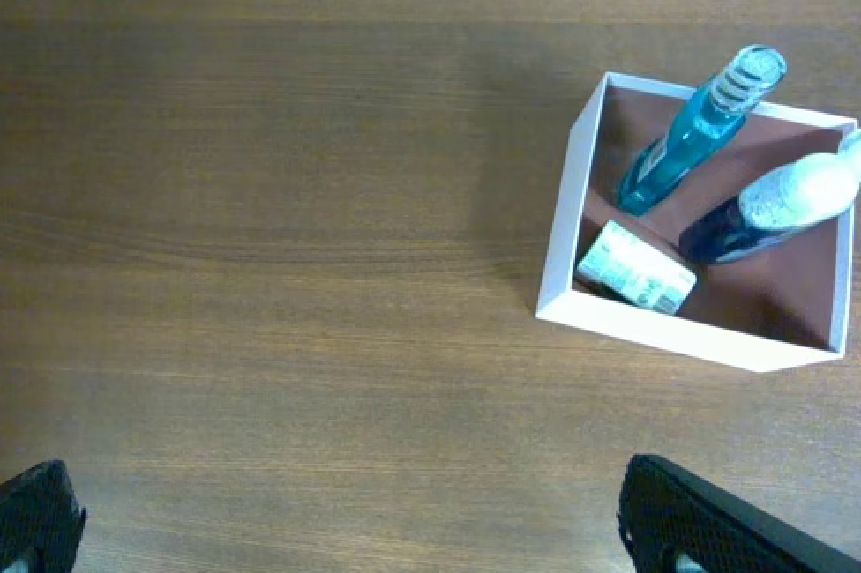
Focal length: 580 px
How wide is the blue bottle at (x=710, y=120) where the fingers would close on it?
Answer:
36 mm.
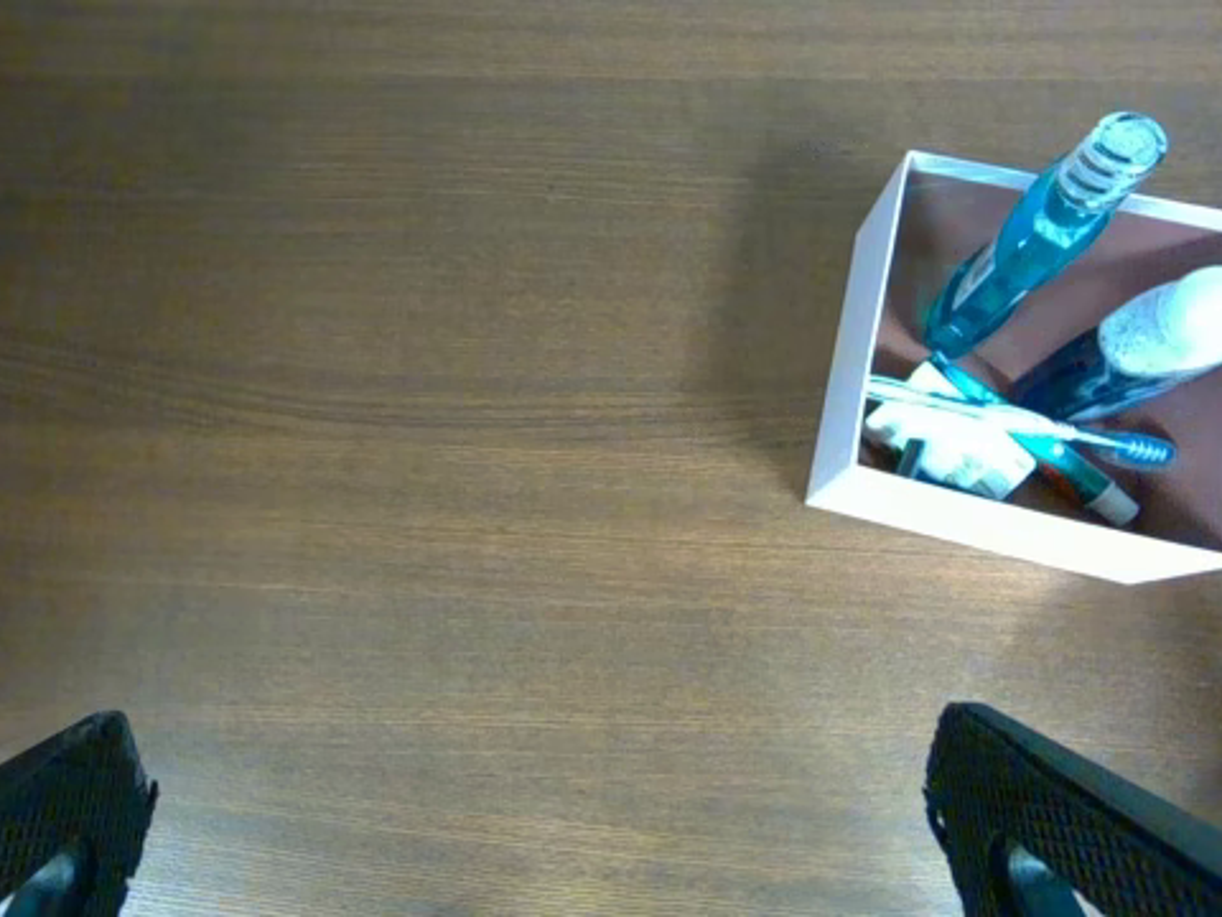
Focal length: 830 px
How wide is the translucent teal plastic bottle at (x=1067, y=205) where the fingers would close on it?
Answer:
37 mm.
